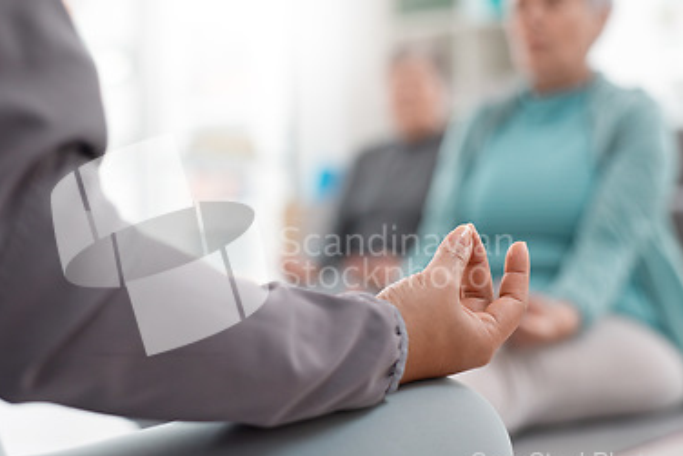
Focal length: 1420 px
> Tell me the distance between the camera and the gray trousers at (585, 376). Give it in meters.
2.33 m
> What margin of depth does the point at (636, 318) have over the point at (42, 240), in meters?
1.24 m
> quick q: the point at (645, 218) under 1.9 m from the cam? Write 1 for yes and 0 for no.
0
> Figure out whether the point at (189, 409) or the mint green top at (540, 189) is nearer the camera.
the point at (189, 409)
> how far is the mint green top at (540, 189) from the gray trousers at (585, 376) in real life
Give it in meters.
0.32 m
